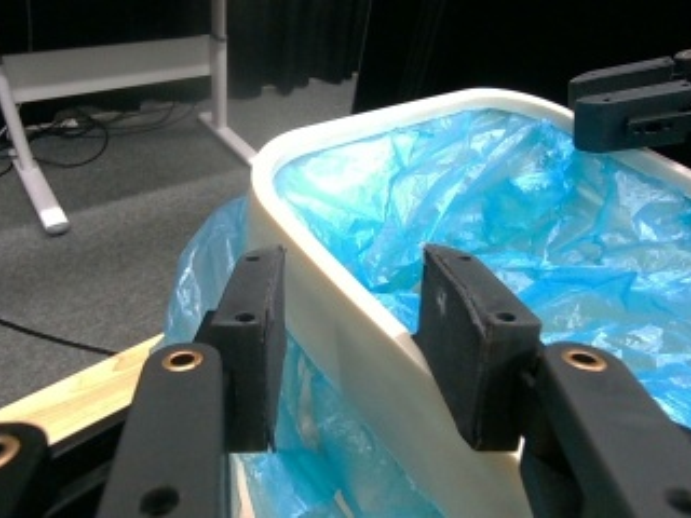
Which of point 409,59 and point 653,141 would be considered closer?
point 653,141

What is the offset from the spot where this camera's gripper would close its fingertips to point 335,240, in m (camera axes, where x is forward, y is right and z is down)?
(0.080, -0.005, -0.015)

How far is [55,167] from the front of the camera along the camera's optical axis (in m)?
1.580

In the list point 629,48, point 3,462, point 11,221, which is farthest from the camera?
point 11,221

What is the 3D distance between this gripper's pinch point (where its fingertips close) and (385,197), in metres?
0.102

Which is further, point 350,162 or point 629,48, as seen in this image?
point 629,48

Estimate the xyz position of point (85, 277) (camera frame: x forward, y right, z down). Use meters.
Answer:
(1.255, -0.730, 0.052)

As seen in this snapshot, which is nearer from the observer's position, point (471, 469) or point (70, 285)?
point (471, 469)

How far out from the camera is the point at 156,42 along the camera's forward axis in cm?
161.4

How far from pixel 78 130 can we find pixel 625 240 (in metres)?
2.026

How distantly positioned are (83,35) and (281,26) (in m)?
0.872

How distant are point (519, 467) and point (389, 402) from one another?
0.029m

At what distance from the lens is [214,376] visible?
6.5 centimetres

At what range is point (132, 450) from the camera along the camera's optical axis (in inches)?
2.03

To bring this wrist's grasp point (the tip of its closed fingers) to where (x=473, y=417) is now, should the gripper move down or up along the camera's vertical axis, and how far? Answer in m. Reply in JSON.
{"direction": "down", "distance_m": 0.017}

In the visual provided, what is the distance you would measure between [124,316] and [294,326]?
3.958 ft

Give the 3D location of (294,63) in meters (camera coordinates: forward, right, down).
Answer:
(2.284, -0.253, -0.959)

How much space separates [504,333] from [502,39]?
139.8 cm

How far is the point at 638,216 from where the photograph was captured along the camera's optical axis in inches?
7.93

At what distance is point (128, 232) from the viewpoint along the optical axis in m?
1.419

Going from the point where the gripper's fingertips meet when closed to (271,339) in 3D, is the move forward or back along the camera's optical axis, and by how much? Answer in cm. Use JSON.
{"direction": "back", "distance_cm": 3.3}

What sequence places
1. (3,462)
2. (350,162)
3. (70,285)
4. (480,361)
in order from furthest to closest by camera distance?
(70,285) > (350,162) > (480,361) > (3,462)

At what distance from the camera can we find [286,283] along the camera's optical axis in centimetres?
12.7

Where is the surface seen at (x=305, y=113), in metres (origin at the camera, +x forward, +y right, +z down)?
(2.220, -0.194, -0.693)

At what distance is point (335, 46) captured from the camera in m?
2.409

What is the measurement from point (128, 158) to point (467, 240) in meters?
1.753

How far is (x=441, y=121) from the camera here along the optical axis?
0.729ft
